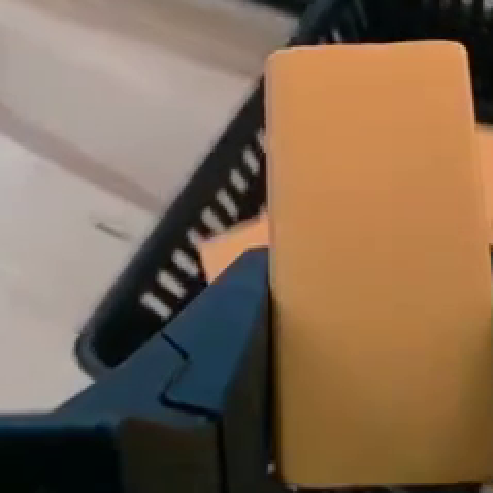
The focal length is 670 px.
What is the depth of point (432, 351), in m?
0.08
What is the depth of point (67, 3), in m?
0.30
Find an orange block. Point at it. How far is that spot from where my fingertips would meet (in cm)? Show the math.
Where the fingertips would meet: at (372, 278), depth ≈ 10.9 cm
Orange block: at (376, 205), depth ≈ 8.8 cm
Ahead = object depth - fingertip depth = 8.8 - 10.9 = -2.1 cm
Right of the fingertips ≈ -0.2 cm
Down from the fingertips ≈ -1.3 cm
Distance = √(ahead² + right² + down²) = √((-2.1)² + (-0.2)² + (-1.3)²) = 2.5 cm
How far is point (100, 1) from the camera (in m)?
0.29
